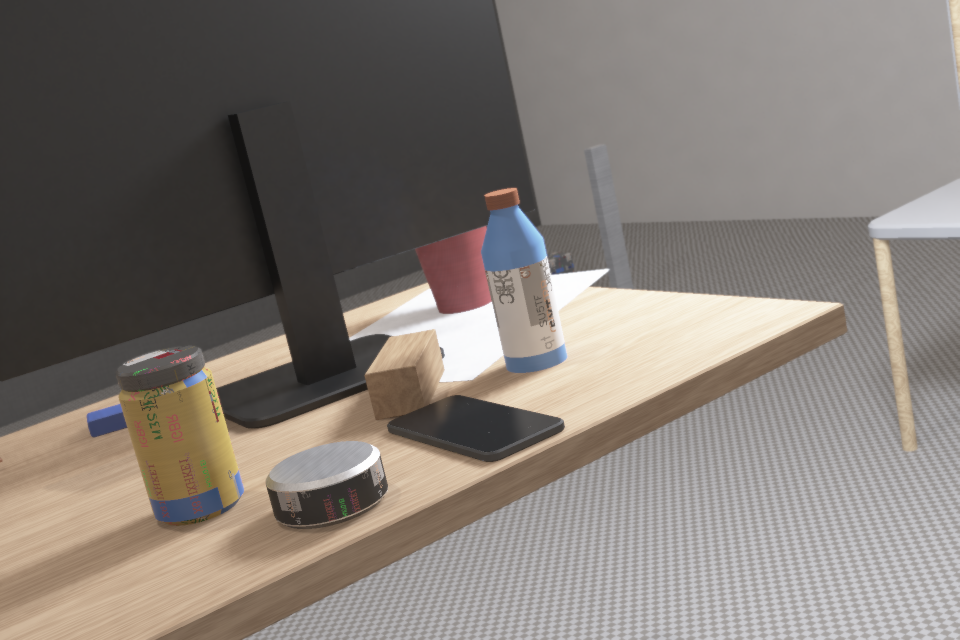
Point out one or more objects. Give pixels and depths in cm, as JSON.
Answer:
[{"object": "cup", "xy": [456, 272], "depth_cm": 138.8}, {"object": "monitor", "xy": [237, 170], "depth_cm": 117.0}]

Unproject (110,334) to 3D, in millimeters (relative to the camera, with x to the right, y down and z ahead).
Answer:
(-339, 13, 1120)

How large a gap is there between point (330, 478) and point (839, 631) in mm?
1219

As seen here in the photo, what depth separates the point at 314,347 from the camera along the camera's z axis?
3.938 ft

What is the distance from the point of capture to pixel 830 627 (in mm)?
1841

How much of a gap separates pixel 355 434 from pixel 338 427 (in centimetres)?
3.5

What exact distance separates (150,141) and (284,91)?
0.142m

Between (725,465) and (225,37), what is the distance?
5.458 ft

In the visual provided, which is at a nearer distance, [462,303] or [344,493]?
[344,493]

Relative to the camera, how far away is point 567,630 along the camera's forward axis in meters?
2.004

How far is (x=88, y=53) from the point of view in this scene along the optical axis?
108.8 cm

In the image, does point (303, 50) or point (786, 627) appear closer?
point (303, 50)

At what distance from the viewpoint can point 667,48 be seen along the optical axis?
4.917 m

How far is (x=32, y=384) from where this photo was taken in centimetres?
427.5

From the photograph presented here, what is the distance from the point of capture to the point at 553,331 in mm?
1115

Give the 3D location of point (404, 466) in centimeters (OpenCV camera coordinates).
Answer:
(-5.8, 11.3, 94.4)

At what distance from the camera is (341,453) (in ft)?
2.937

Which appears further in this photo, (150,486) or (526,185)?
(526,185)
